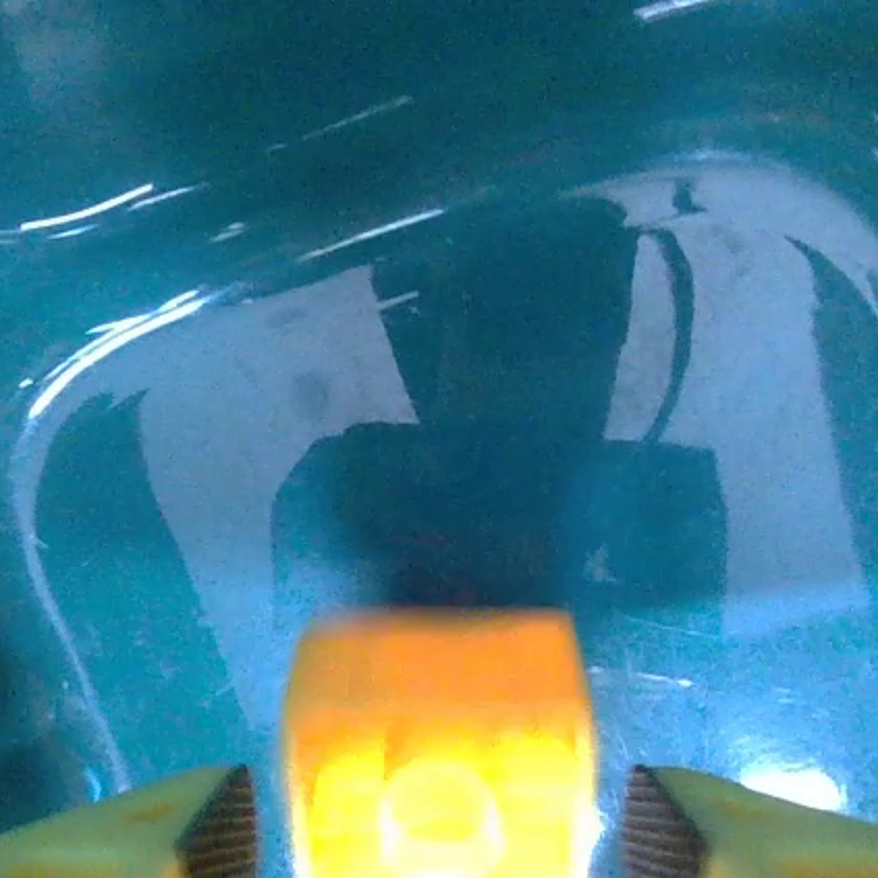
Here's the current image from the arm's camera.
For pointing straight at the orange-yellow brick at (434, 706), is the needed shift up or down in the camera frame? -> up
